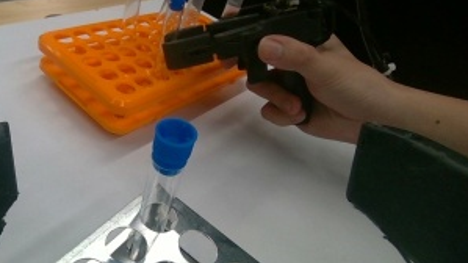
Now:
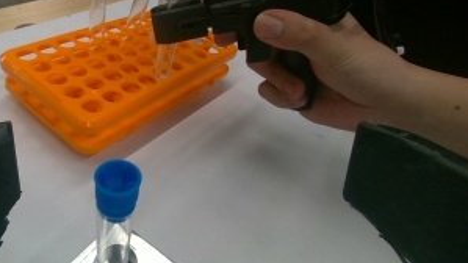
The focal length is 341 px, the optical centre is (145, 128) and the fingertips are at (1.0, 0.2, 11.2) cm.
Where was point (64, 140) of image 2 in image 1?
[95, 119]
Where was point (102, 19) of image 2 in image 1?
[136, 12]
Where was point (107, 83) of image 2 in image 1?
[138, 69]
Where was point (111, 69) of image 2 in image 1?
[142, 58]
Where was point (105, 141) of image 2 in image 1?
[134, 124]
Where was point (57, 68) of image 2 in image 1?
[91, 52]
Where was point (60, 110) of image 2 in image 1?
[95, 89]
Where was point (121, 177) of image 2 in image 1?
[177, 134]
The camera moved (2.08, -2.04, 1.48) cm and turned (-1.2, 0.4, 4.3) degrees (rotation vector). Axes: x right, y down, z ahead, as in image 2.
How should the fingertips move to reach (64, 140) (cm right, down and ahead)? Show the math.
Same point in image 1: (95, 119)
Lens distortion: small
Corrected for the turn = (95, 119) rotated by (1.2, -0.4, -4.3) degrees = (92, 116)
Shift in x = 92 - 64 = 28 px
Pixels from centre = 92 - 145 = -53 px
Depth = (focal length × move right - pixels from centre × move ahead) / shift = (341 × 2.08 - (-53) × 1.48) / 28 = (709.28 - (-78.44)) / 28 = 787.72 / 28 = 28.1 cm
Right of the camera = (x - centre x) × depth / focal length = (64 - 145) × 28.1 / 341 = -6.7 cm
Down from the camera = (y - centre y) × depth / focal length = (140 - 128) × 28.1 / 341 = 1.0 cm
Offset = (right, down, depth) - fingertips = (-6.7, 1.0, 28.1) - (1.0, 0.2, 11.2) = (-7.7, 0.8, 16.9) cm
Would the fingertips close on that exact spot? no
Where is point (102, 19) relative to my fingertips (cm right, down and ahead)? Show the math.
Same point in image 1: (136, 12)
Lens distortion: small
Corrected for the turn = (136, 12) rotated by (1.2, -0.4, -4.3) degrees = (125, 5)
Shift in x = 125 - 102 = 23 px
Pixels from centre = 125 - 145 = -20 px
Depth = (focal length × move right - pixels from centre × move ahead) / shift = (341 × 2.08 - (-20) × 1.48) / 23 = (709.28 - (-29.6)) / 23 = 738.88 / 23 = 32.1 cm
Right of the camera = (x - centre x) × depth / focal length = (102 - 145) × 32.1 / 341 = -4.0 cm
Down from the camera = (y - centre y) × depth / focal length = (19 - 128) × 32.1 / 341 = -10.3 cm
Offset = (right, down, depth) - fingertips = (-4.0, -10.3, 32.1) - (1.0, 0.2, 11.2) = (-5.0, -10.5, 20.9) cm
Would the fingertips close on that exact spot? no
